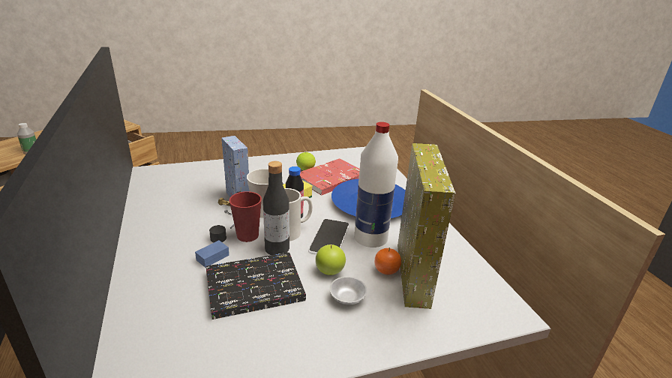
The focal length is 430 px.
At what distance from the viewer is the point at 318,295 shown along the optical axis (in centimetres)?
92.9

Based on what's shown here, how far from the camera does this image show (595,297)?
968 mm

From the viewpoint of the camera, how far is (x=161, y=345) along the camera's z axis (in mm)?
797

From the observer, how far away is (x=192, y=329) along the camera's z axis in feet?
2.731

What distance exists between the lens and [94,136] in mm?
946

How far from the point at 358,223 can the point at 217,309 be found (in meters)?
0.397

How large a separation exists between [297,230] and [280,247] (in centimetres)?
8.1

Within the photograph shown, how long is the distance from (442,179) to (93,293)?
0.681m

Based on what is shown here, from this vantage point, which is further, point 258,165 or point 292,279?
point 258,165

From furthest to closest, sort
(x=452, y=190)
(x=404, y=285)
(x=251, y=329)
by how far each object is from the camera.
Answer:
(x=404, y=285) > (x=251, y=329) > (x=452, y=190)

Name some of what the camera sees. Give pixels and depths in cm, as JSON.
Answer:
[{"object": "box", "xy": [235, 165], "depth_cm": 115.9}, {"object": "cup", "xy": [246, 214], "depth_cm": 103.4}, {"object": "bottle", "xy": [376, 189], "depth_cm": 100.7}, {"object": "phone", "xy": [329, 235], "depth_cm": 111.2}]

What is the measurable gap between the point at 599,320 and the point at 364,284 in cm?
53.3

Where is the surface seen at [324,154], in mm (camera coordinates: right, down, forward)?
(-42, -126, 1565)

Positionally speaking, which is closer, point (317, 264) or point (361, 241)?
point (317, 264)

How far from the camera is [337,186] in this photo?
4.314ft

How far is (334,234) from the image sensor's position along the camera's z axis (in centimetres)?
111.6

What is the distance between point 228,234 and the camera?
1.109 meters

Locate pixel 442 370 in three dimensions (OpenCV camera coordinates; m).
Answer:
(0.416, 0.709, 1.688)
